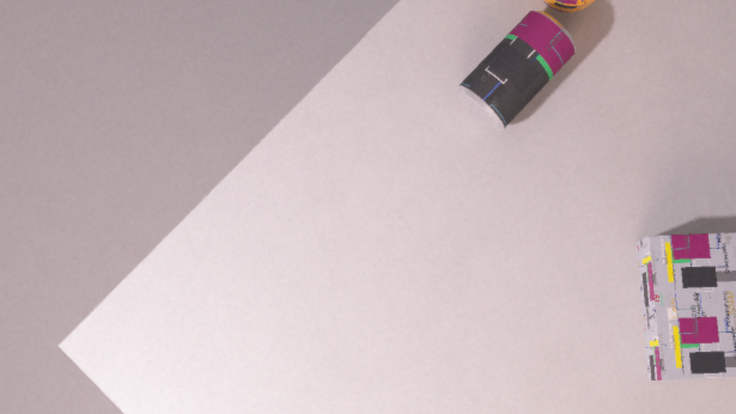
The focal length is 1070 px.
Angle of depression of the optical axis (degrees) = 80
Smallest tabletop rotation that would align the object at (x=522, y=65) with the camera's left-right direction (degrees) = 46
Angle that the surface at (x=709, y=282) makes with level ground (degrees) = 0
